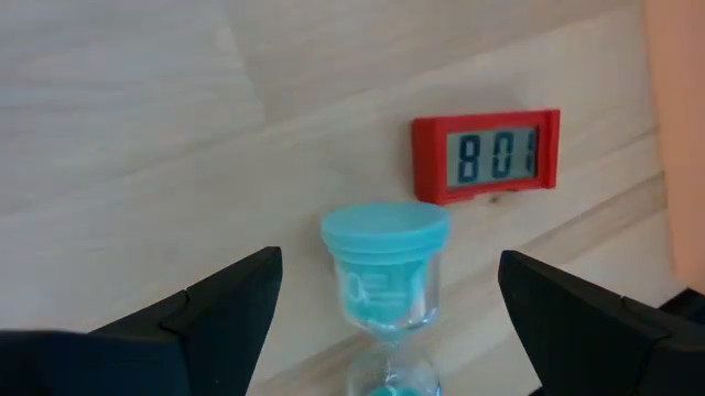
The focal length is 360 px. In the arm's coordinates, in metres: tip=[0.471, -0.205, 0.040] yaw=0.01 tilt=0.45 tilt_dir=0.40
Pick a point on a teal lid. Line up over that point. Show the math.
Teal lid: pixel (380, 227)
Spot straight below the gripper: (378, 256)
Error right in the picture: about 0.005 m
Error up in the picture: about 0.008 m
Picture right, in the arm's axes = (cos(yaw), sin(yaw)) = (cos(0.01), sin(0.01)) = (1.000, 0.010)
Picture up, in the arm's axes = (-sin(yaw), cos(yaw)) = (-0.010, 1.000)
Move = error right * picture right + error up * picture up = 0.005 * (1.000, 0.010) + 0.008 * (-0.010, 1.000) = (0.005, 0.008) m
Goal = tip + move = (0.471, -0.205) + (0.005, 0.008) = (0.476, -0.197) m
Length of the move = sqrt(0.005^2 + 0.008^2) = 0.009 m
Lined up to begin with (within 0.02 m)? 0.009 < 0.02, so yes
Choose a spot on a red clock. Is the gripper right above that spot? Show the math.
Red clock: pixel (486, 153)
Spot straight below the gripper: (378, 256)
Error right in the picture: about 0.057 m
Error up in the picture: about 0.031 m
Picture right, in the arm's axes = (cos(yaw), sin(yaw)) = (cos(0.01), sin(0.01)) = (1.000, 0.010)
Picture up, in the arm's axes = (-sin(yaw), cos(yaw)) = (-0.010, 1.000)
Move = error right * picture right + error up * picture up = 0.057 * (1.000, 0.010) + 0.031 * (-0.010, 1.000) = (0.057, 0.032) m
Goal = tip + move = (0.471, -0.205) + (0.057, 0.032) = (0.528, -0.173) m
Length of the move = sqrt(0.057^2 + 0.032^2) = 0.065 m
Lined up (within 0.02 m)? 0.065 >= 0.02, so no
